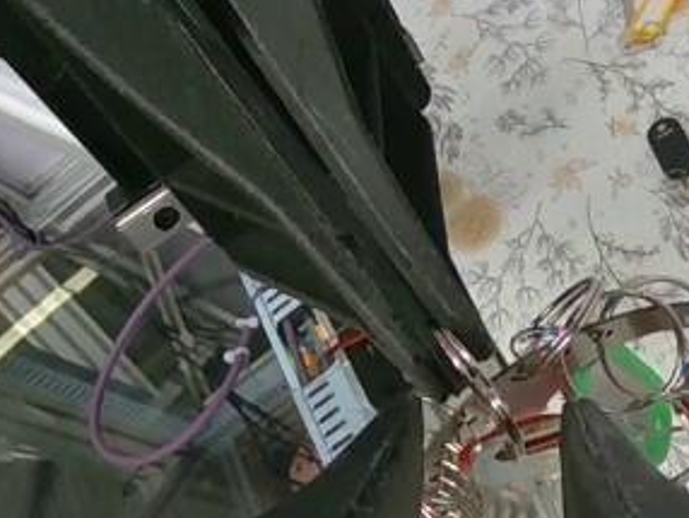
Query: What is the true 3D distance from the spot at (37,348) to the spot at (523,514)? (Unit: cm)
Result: 69.1 centimetres.
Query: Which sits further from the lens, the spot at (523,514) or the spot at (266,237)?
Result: The spot at (266,237).
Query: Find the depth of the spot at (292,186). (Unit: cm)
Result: 16.2 centimetres.
